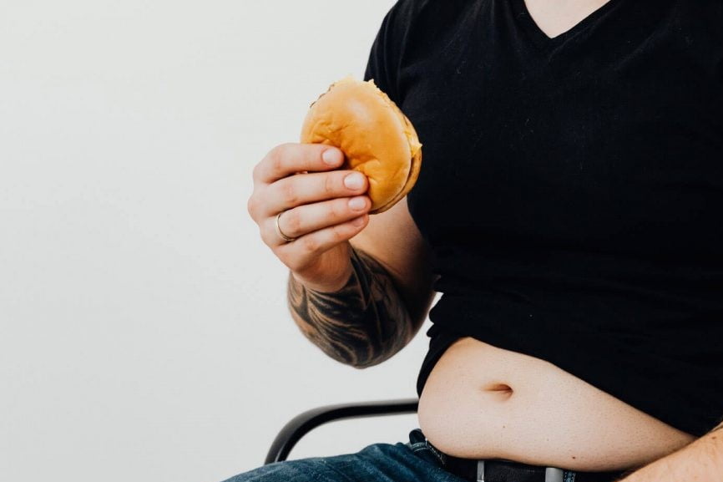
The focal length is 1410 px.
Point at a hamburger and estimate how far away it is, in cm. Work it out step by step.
Location: (367, 137)
Opposite edges: (327, 88), (410, 190)
Span in the image = √((410 - 327)² + (190 - 88)²) = 132 px
Physical span ≈ 10.0 cm
Depth = focal length · physical span / span in the image = 1410 · 10.0 / 132 = 106.8 cm
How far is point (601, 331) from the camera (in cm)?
111.4
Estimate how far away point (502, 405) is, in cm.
112.5
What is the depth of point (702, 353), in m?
1.092
